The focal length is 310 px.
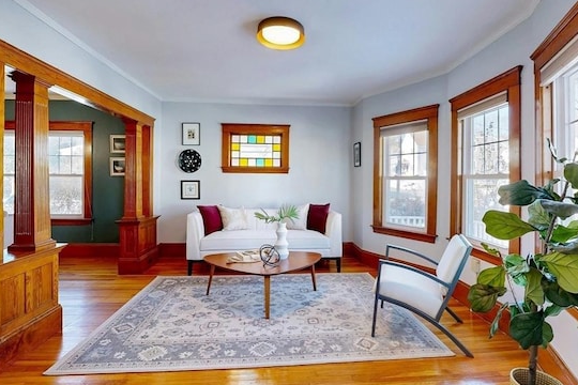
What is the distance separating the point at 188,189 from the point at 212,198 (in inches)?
15.7

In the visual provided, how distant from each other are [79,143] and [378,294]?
505cm

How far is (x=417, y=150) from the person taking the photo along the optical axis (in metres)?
4.08

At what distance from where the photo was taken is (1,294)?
218 cm

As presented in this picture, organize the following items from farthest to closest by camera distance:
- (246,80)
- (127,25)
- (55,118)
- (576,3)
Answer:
(55,118) → (246,80) → (127,25) → (576,3)

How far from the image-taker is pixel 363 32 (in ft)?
8.72

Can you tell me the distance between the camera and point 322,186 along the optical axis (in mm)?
5286

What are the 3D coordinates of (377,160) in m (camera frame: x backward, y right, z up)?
(-4.55, 1.31, 0.47)

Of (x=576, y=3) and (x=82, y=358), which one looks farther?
(x=82, y=358)

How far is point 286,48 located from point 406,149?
7.69ft

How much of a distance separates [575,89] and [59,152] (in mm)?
6310

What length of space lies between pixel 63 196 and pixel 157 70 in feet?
9.31

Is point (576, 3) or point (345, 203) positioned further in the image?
point (345, 203)

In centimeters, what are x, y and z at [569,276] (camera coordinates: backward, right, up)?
(-117, 109, -32)

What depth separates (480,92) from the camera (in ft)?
9.48

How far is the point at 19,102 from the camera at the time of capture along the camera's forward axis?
249cm

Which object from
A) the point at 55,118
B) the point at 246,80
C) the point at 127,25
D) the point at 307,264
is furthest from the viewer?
the point at 55,118

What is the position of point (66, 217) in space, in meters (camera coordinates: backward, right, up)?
(-5.09, -3.47, -0.39)

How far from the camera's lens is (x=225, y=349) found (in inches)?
93.2

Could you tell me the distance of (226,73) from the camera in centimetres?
381

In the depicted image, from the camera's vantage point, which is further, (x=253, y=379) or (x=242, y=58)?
(x=242, y=58)

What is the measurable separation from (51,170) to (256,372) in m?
4.86

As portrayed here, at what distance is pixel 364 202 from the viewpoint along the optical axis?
4.78m
